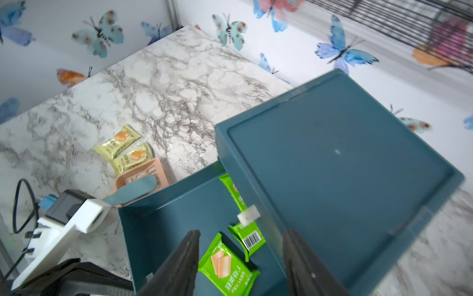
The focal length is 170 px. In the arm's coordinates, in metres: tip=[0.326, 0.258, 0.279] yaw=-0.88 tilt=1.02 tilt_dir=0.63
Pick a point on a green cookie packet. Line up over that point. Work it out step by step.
Green cookie packet: pixel (220, 265)
Where the gripper would land: (227, 250)
Error right in the picture ≈ -0.008 m
Error up in the picture ≈ -0.017 m
Picture right, in the arm's axes = (cos(yaw), sin(yaw)) = (cos(-0.88), sin(-0.88)) = (0.637, -0.771)
Picture up, in the arm's axes = (-sin(yaw), cos(yaw)) = (0.771, 0.637)
Move = error right × picture right + error up × picture up = -0.008 × (0.637, -0.771) + (-0.017) × (0.771, 0.637) = (-0.018, -0.005) m
Goal = tip + move = (0.326, 0.258) + (-0.018, -0.005) = (0.308, 0.253) m
Length of the move = √((-0.018)² + (-0.005)²) = 0.019 m
Lined up before moving (within 0.02 m)? 0.019 < 0.02, so yes
